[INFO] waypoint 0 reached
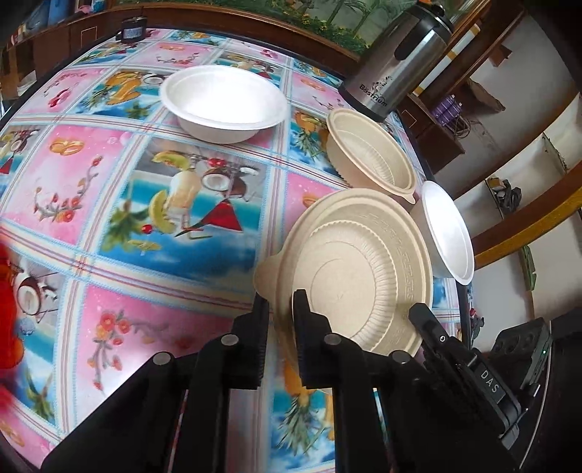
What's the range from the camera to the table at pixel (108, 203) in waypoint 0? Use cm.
Around 14.0 cm
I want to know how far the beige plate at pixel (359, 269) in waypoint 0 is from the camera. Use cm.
Around 18.4 cm
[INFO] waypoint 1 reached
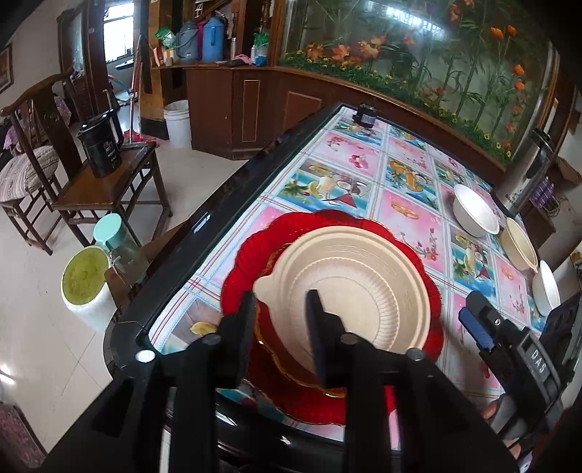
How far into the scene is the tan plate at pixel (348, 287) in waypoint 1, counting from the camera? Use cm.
Around 17.6 cm
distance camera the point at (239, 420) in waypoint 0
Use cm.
Around 11.4 cm
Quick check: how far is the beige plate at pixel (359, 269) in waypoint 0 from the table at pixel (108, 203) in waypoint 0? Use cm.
Around 21.7 cm
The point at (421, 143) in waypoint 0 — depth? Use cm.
Around 111.2 cm
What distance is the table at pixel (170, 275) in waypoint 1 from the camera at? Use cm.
Around 20.7 cm
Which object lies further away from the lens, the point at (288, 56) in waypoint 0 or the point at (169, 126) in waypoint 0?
The point at (288, 56) in waypoint 0
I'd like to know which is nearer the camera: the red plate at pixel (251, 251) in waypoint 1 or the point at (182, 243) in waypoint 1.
The red plate at pixel (251, 251) in waypoint 1
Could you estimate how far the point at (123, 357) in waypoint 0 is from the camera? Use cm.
Around 10.4 cm
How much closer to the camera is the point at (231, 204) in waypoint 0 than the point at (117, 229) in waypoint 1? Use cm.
12.4 cm
